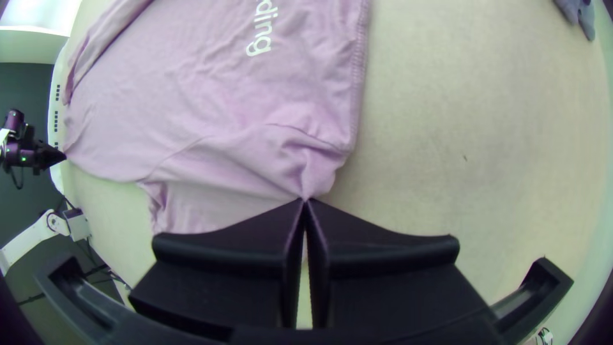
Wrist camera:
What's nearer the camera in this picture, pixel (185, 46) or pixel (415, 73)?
pixel (415, 73)
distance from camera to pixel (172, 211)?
6.7in
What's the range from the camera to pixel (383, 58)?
4.8in
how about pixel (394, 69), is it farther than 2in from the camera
yes
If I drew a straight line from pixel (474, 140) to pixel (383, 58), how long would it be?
3.2in
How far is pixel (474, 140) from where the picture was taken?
4.4in
